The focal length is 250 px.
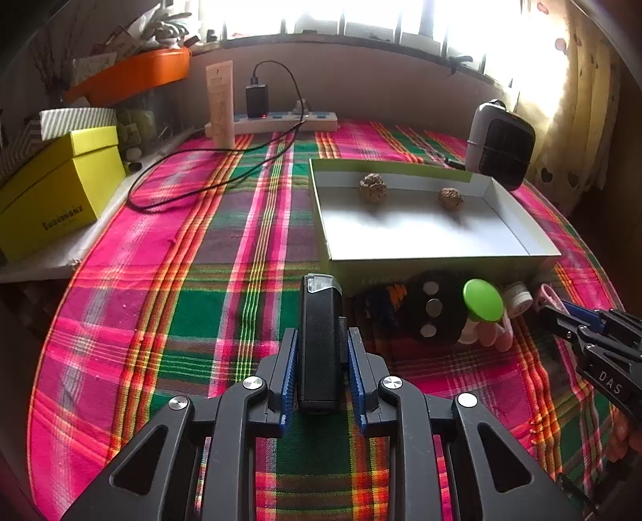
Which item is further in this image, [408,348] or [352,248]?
[352,248]

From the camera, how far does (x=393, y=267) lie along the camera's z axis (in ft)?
0.463

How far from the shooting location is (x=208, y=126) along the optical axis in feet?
1.239

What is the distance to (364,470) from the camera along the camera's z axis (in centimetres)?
9.2

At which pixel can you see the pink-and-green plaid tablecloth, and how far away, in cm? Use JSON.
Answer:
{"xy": [193, 304], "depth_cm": 15.1}

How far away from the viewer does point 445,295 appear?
0.447ft

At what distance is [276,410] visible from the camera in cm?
6.9

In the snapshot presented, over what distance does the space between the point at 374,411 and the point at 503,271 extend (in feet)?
0.524

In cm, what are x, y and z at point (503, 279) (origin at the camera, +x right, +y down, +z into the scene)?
(15.0, 0.6, 16.4)

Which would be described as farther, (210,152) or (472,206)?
(210,152)

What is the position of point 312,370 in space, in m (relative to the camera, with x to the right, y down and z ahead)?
(-0.003, 0.040, 0.095)

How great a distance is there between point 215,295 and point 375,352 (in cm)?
11.0

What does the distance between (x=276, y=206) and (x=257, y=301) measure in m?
0.109

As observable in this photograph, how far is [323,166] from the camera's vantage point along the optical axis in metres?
0.235

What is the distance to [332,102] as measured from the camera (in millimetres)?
492

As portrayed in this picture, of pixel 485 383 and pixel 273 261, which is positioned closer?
pixel 485 383

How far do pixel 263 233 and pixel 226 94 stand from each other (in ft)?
0.806

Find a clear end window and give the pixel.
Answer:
[324,284]

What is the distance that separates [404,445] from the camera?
1.93 inches
